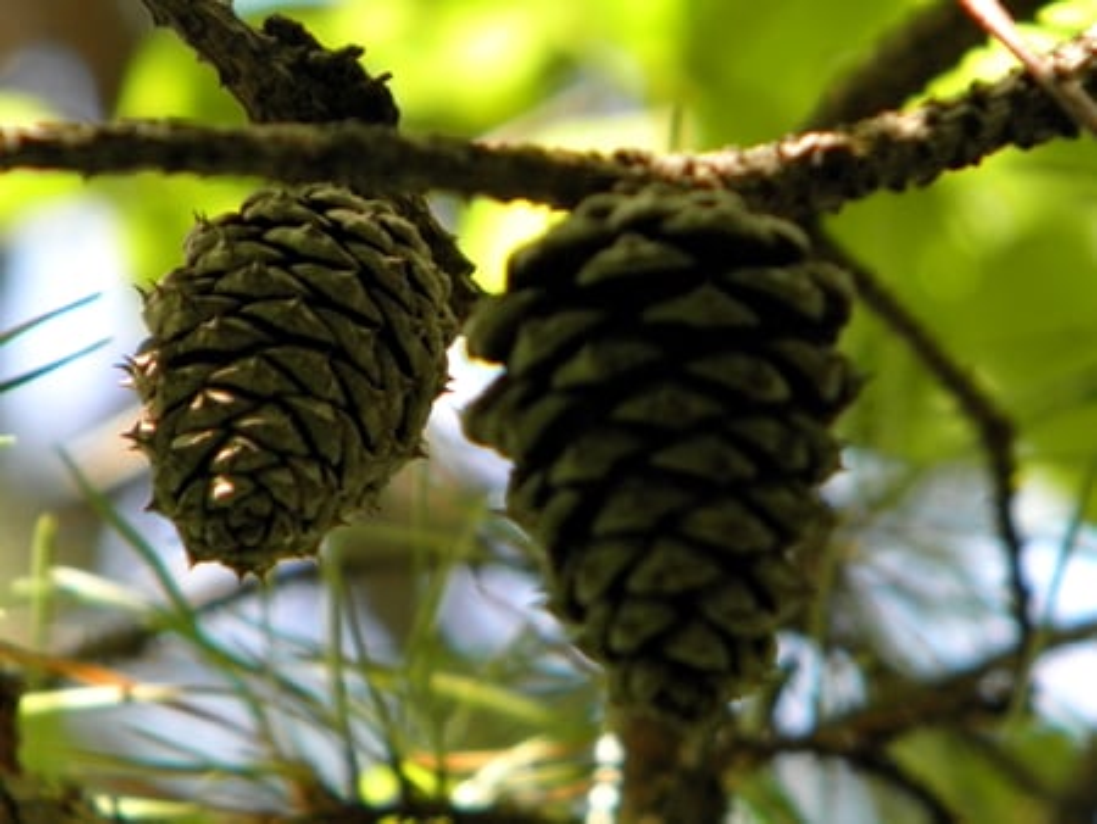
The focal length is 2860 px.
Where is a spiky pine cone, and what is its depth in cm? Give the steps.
Pixel: (666, 430)
Edges: (656, 186), (681, 717)
Apparent size = √((681 − 656)² + (717 − 186)²) = 532 px
Actual size ≈ 6.6 cm
Depth = focal length × actual size ÷ apparent size = 2860 × 6.6 ÷ 532 = 35.5 cm
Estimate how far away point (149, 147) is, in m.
0.331
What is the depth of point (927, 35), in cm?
49.4
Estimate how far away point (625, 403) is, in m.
0.351
